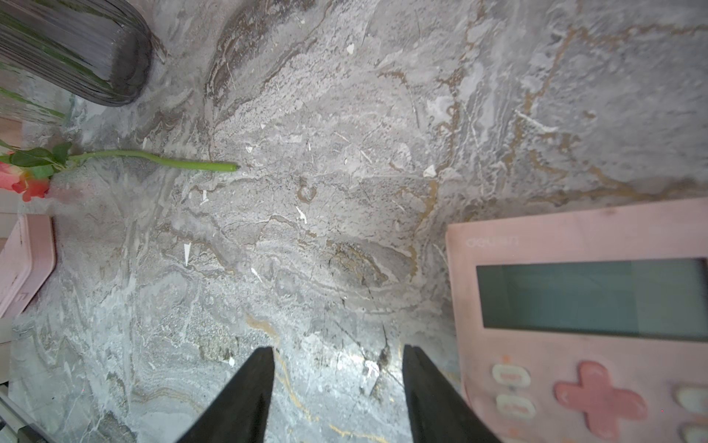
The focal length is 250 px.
- lateral offset of the pink calculator @ (581, 299) from the gripper fingers, in cm? Round it. Use signs: + is left.
= -8
- Can you tell how far the pink calculator @ (581, 299) is from the camera, in cm? Round it.
= 9
